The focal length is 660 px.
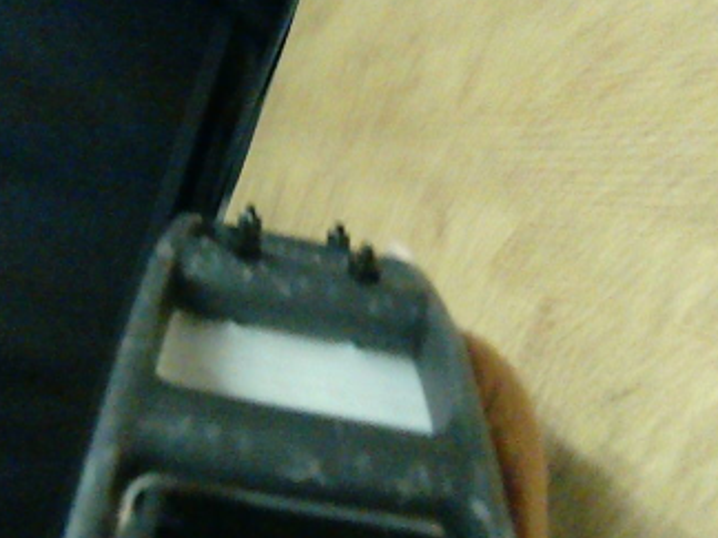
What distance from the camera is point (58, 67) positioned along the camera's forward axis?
47.5cm

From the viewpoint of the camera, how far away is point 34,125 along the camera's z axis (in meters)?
0.472

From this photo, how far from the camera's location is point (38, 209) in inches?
18.92

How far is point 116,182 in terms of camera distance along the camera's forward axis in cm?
50.5
